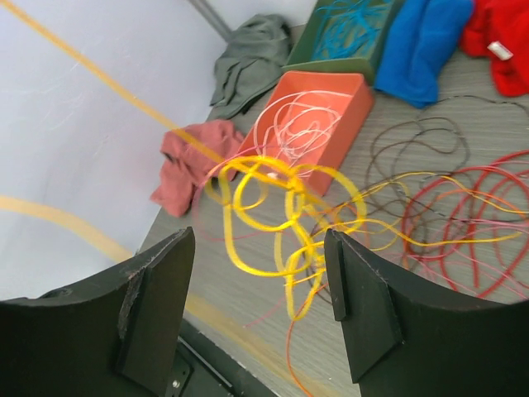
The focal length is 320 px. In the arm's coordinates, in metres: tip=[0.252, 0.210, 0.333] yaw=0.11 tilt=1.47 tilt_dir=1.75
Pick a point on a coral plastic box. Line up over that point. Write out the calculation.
Coral plastic box: at (353, 107)
Going straight down, the gripper lands at: (427, 336)
Offset right in the image ≈ -0.012 m
Offset up in the image ≈ 0.328 m
Image right, in the arm's axes = (cos(yaw), sin(yaw)) = (cos(0.11), sin(0.11)) = (0.994, 0.110)
Image up, in the arm's axes = (-sin(yaw), cos(yaw)) = (-0.110, 0.994)
Move = offset right × image right + offset up × image up = -0.012 × (0.994, 0.110) + 0.328 × (-0.110, 0.994) = (-0.048, 0.325) m
Goal = tip + move = (0.252, 0.210) + (-0.048, 0.325) = (0.204, 0.535) m
Distance to move = √((-0.048)² + 0.325²) = 0.329 m
Lined up already (within 0.02 m)? 0.329 ≥ 0.02, so no
